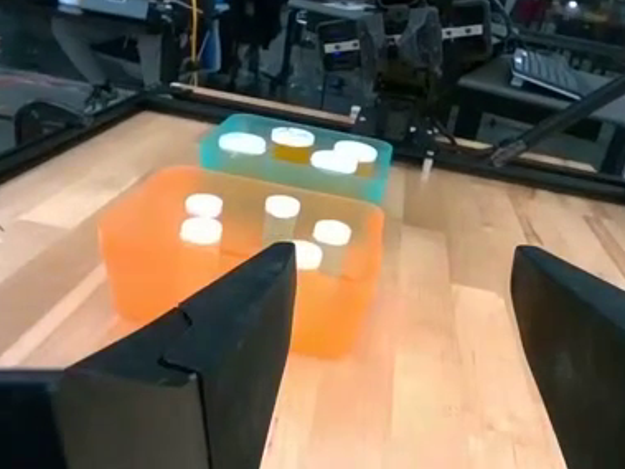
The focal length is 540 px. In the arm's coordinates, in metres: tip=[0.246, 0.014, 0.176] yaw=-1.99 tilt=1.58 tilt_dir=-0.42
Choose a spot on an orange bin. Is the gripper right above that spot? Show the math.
Orange bin: pixel (159, 266)
Where the gripper would land: below the image
Error right in the image: about -0.116 m
Error up in the image: about 0.211 m
Image right, in the arm's axes = (cos(yaw), sin(yaw)) = (cos(-1.99), sin(-1.99)) = (-0.407, -0.913)
Image up, in the arm's axes = (-sin(yaw), cos(yaw)) = (0.913, -0.407)
Move = error right * image right + error up * image up = -0.116 * (-0.407, -0.913) + 0.211 * (0.913, -0.407) = (0.240, 0.020) m
New position = tip + move = (0.246, 0.014) + (0.240, 0.020) = (0.486, 0.034) m
Length of the move = sqrt(0.240^2 + 0.020^2) = 0.241 m
Lined up (within 0.02 m)? 0.241 >= 0.02, so no
